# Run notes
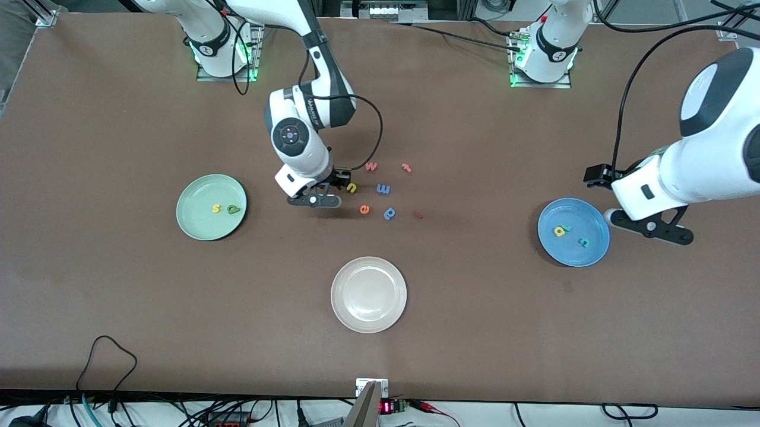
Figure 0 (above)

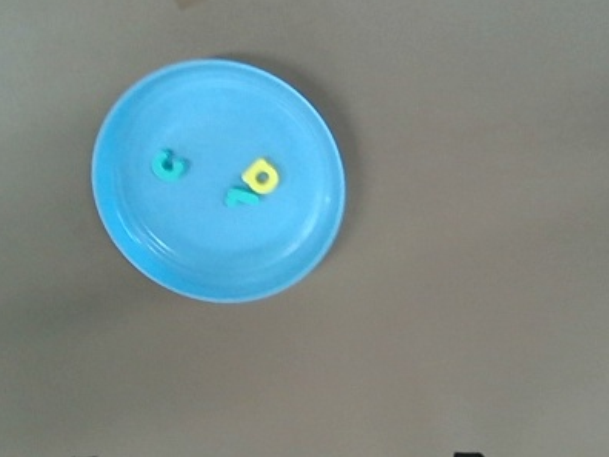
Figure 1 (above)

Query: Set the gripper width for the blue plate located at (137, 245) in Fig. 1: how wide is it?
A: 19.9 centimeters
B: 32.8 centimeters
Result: A
